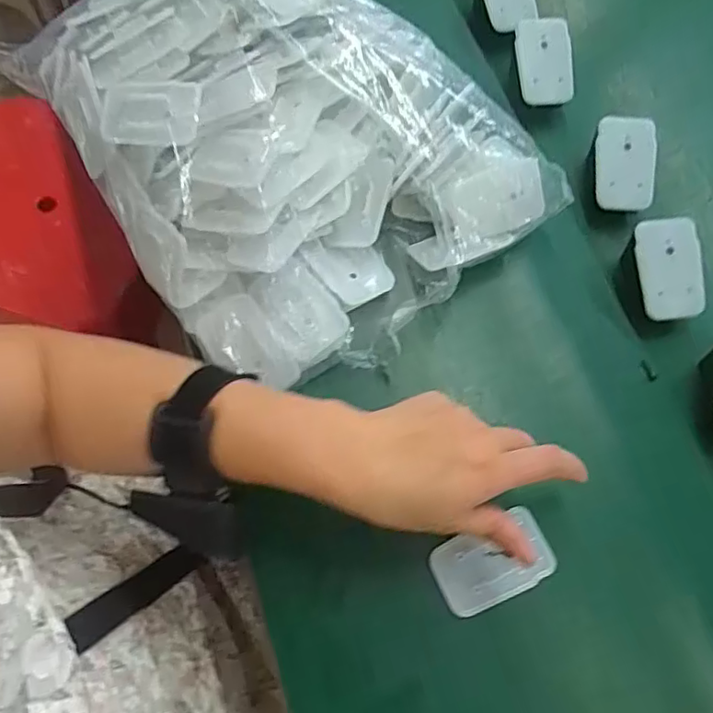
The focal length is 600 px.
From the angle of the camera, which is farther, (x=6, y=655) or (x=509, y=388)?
(x=509, y=388)

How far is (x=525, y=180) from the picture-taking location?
406 millimetres

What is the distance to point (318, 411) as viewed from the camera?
313mm

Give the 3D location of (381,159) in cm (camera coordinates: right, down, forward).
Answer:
(1.8, -13.6, 41.7)

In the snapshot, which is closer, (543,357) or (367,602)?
(367,602)

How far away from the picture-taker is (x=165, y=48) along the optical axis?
409mm

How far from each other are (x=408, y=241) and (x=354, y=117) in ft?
0.304

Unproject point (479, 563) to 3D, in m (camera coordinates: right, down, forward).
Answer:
(0.074, 0.124, 0.350)

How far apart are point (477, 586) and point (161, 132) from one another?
1.136ft

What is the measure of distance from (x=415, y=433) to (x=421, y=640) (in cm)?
13.2

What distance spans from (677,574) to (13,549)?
0.361 m

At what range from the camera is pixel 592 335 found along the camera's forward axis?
413 millimetres

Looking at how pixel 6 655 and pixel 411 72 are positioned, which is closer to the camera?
pixel 6 655

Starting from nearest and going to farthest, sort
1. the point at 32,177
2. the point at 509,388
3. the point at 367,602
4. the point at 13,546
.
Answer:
1. the point at 13,546
2. the point at 367,602
3. the point at 509,388
4. the point at 32,177

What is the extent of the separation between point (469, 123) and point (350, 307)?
0.484 feet

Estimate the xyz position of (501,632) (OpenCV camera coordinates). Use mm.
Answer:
(87, 164, 347)

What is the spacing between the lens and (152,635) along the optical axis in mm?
389

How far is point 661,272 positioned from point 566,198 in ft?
0.272

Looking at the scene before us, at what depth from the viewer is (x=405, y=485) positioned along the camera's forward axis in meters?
0.299

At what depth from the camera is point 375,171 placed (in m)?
0.422

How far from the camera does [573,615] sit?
34.7cm

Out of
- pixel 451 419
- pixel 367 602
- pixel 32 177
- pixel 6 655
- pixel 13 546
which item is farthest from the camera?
pixel 32 177

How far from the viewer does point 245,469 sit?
1.013ft
